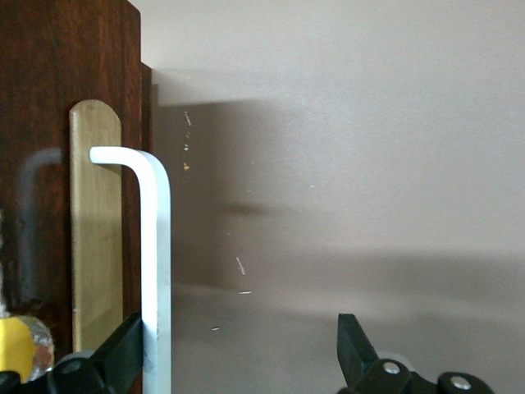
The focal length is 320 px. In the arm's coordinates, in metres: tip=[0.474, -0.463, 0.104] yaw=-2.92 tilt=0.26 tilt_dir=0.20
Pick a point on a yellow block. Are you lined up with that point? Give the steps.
Yellow block: at (17, 346)
Spot straight below the gripper: (287, 261)
Gap right in the image ≈ -0.075 m
Gap up in the image ≈ 0.009 m, ignoring height (the point only appears below the landing spot because of the viewpoint)
Image right, in the arm's axes = (cos(yaw), sin(yaw)) = (cos(-2.92), sin(-2.92)) = (-0.976, -0.220)
Image up, in the arm's axes = (-sin(yaw), cos(yaw)) = (0.220, -0.976)
Move = gap right × image right + gap up × image up = -0.075 × (-0.976, -0.220) + 0.009 × (0.220, -0.976) = (0.075, 0.008) m
New position = tip + move = (0.474, -0.463) + (0.075, 0.008) = (0.549, -0.455) m
Distance to move = √(0.075² + 0.008²) = 0.075 m
Lined up (within 0.02 m)? 0.075 ≥ 0.02, so no
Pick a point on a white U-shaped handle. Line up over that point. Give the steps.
White U-shaped handle: at (153, 184)
Spot straight below the gripper: (287, 261)
Gap right in the image ≈ -0.029 m
Gap up in the image ≈ 0.072 m
Image right, in the arm's axes = (cos(yaw), sin(yaw)) = (cos(-2.92), sin(-2.92)) = (-0.976, -0.220)
Image up, in the arm's axes = (-sin(yaw), cos(yaw)) = (0.220, -0.976)
Move = gap right × image right + gap up × image up = -0.029 × (-0.976, -0.220) + 0.072 × (0.220, -0.976) = (0.044, -0.064) m
New position = tip + move = (0.474, -0.463) + (0.044, -0.064) = (0.518, -0.527) m
Distance to move = √(0.044² + (-0.064)²) = 0.078 m
Already lined up (within 0.02 m)? 0.078 ≥ 0.02, so no
